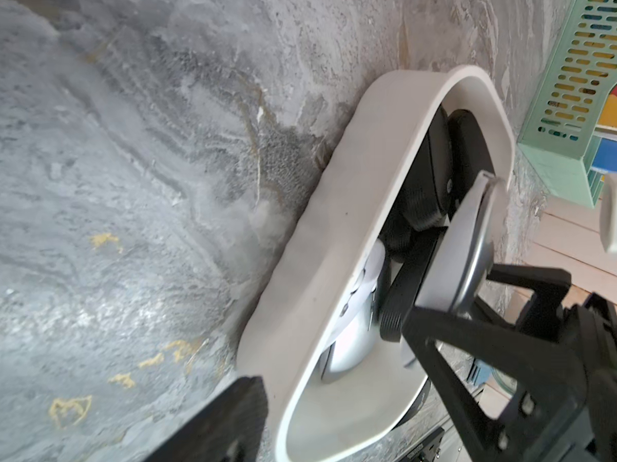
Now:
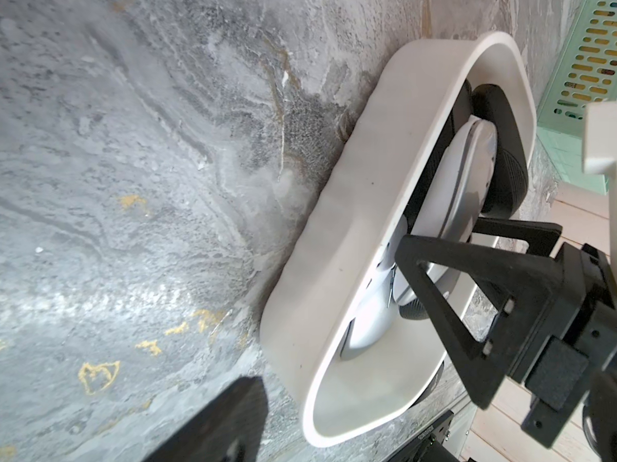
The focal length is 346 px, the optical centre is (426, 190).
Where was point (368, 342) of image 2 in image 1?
[349, 365]
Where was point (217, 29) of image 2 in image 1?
[190, 73]
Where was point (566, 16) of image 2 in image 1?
[548, 38]
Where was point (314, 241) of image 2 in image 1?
[291, 270]
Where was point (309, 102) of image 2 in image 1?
[285, 135]
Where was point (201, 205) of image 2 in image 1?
[175, 239]
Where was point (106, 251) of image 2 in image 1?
[78, 289]
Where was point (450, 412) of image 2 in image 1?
[440, 429]
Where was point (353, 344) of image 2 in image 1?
[333, 367]
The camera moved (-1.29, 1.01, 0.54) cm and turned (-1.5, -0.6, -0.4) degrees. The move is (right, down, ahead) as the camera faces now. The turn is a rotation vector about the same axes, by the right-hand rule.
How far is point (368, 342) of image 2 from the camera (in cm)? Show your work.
Same point in image 1: (349, 365)
Lens distortion: small, but non-square pixels can throw off triangulation
Depth ~ 27.2 cm
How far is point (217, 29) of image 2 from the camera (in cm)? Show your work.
Same point in image 1: (190, 73)
Lens distortion: small, but non-square pixels can throw off triangulation
Depth ~ 14.0 cm
